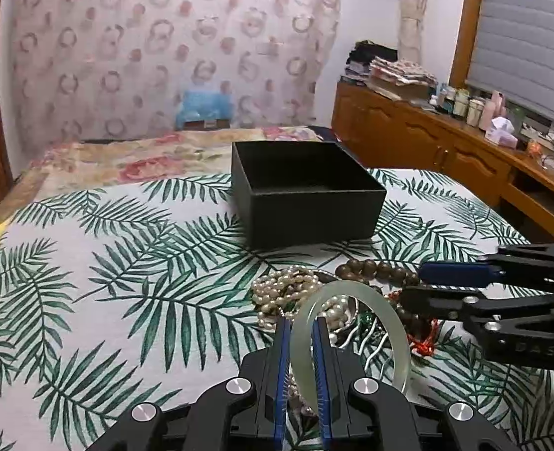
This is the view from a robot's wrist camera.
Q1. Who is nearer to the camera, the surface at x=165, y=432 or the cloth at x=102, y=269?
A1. the surface at x=165, y=432

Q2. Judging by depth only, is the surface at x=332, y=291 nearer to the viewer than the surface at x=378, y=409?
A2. no

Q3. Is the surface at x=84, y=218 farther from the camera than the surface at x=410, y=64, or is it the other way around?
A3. the surface at x=410, y=64

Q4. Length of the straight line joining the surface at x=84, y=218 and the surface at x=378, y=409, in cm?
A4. about 34.2 centimeters

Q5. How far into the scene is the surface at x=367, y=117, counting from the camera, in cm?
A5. about 191.9 centimeters

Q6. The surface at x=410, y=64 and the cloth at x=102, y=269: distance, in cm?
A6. about 210.6 centimeters

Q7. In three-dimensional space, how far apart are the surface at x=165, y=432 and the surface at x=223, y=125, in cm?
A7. about 195.4 centimeters

